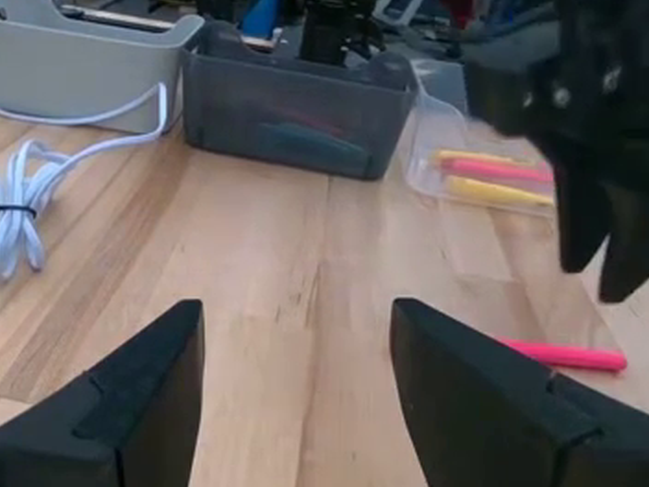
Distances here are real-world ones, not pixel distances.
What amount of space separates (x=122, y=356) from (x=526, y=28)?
0.836 ft

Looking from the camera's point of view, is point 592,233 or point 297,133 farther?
point 297,133

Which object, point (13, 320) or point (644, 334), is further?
point (644, 334)

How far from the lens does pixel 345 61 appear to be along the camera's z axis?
0.701 m

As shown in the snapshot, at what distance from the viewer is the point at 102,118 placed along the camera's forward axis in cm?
49.2

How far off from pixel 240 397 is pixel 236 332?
0.046 metres

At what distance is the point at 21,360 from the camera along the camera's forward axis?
0.890ft

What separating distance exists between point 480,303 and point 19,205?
290mm

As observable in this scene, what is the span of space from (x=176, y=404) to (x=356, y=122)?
425 millimetres

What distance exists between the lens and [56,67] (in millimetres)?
469

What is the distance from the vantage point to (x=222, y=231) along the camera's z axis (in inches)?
15.96

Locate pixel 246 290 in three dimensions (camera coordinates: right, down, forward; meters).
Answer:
(-0.048, 0.028, 0.357)

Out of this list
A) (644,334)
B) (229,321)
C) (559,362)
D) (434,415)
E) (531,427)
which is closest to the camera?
(531,427)

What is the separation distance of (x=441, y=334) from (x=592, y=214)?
0.888 ft

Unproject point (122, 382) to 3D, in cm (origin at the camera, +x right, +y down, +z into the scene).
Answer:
(-2.5, 1.7, 7.1)

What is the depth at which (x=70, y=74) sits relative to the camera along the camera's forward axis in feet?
1.548

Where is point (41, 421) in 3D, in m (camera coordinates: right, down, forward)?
(-0.030, 0.019, 0.061)

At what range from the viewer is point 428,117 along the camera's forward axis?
0.505 metres

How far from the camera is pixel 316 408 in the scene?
291 mm

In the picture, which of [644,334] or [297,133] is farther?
[297,133]

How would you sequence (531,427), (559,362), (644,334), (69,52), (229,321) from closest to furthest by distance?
1. (531,427)
2. (229,321)
3. (559,362)
4. (644,334)
5. (69,52)

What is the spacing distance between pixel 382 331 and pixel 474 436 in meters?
0.275

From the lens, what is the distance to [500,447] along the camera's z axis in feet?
0.242
